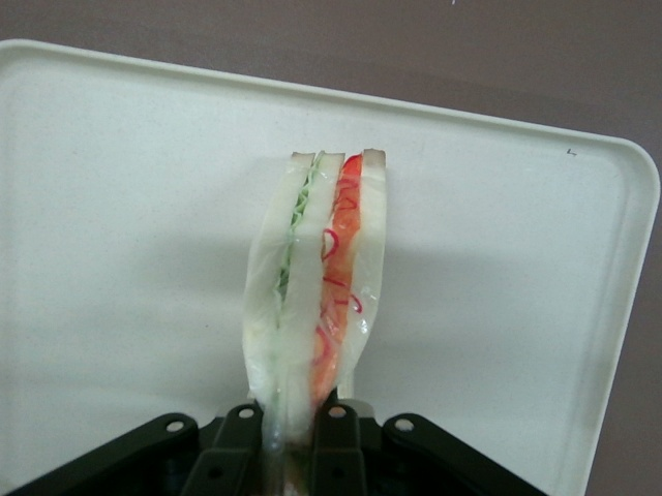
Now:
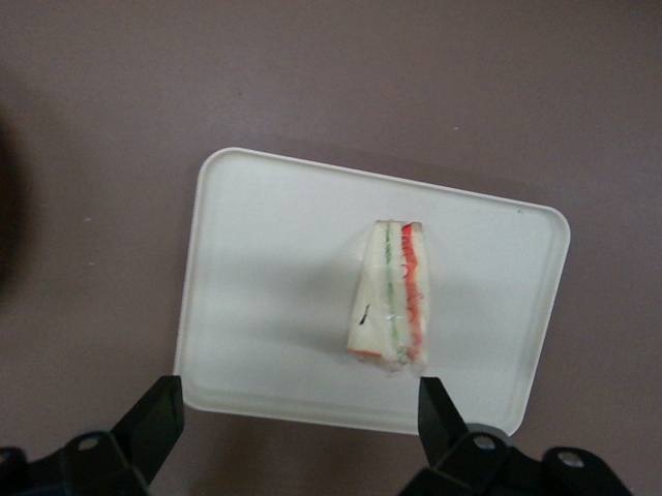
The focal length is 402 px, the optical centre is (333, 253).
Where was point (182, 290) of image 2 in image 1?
out of view
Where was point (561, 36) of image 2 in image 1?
out of view
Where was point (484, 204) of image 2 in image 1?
[507, 140]
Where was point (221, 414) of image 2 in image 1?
out of view
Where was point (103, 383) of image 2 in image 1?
out of view
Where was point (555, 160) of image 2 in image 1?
[629, 56]
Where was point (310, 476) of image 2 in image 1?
out of view
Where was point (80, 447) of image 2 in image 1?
on the gripper
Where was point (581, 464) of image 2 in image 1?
on the gripper
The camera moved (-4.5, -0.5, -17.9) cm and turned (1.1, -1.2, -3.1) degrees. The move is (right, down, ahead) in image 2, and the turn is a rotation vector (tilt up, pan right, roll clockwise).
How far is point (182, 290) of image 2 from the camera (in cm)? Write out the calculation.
In image 1: out of view, so can't triangulate
Depth ≈ 39.7 cm
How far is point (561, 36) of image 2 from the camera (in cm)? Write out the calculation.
In image 1: out of view, so can't triangulate
Depth ≈ 39.2 cm
